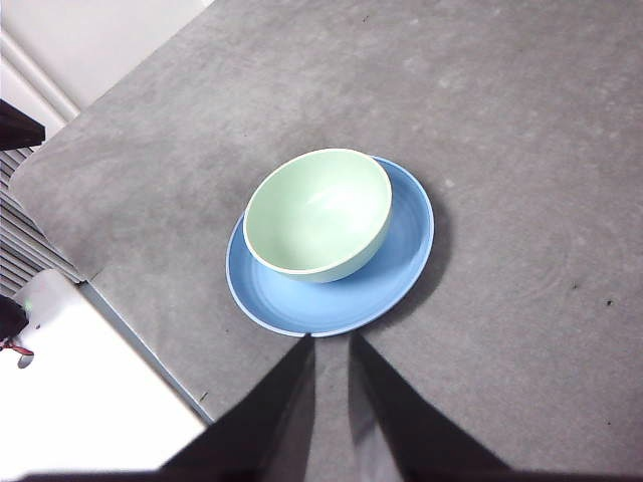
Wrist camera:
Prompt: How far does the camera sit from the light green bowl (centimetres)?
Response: 44.3 cm

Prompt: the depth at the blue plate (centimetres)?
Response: 40.9 cm

